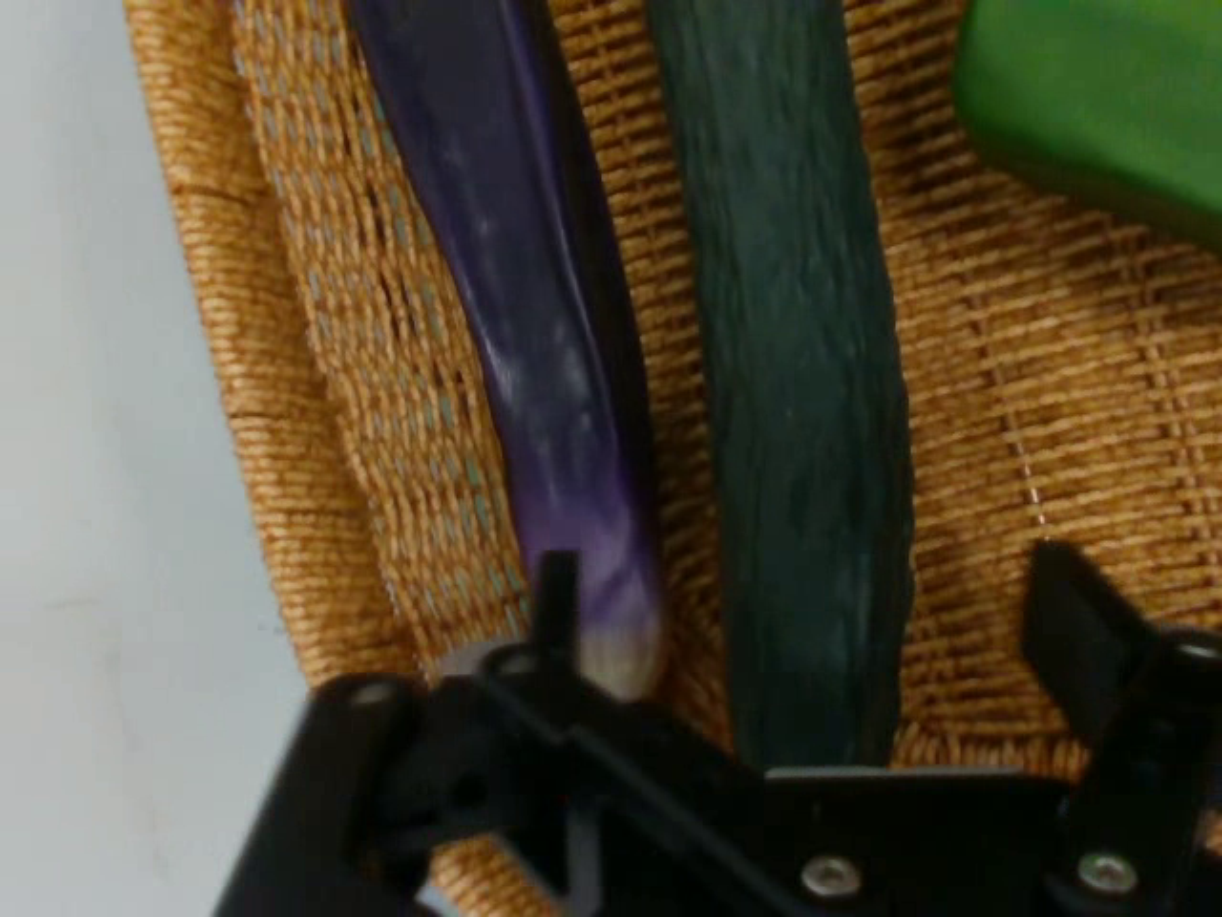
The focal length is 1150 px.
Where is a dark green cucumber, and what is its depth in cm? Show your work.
Location: (802, 383)
Edge pixels: (709, 389), (900, 367)
Size in the image = √((900 - 709)² + (389 - 367)²) = 192 px
Physical size ≈ 3.3 cm
Depth = focal length × physical size / size in the image = 1150 × 3.3 / 192 = 19.8 cm
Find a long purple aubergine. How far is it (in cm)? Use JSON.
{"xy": [533, 342], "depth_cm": 24.0}
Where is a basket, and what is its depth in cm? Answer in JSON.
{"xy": [285, 383], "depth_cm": 23.3}
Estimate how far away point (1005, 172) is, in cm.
21.7
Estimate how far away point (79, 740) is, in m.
0.359
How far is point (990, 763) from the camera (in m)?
0.241
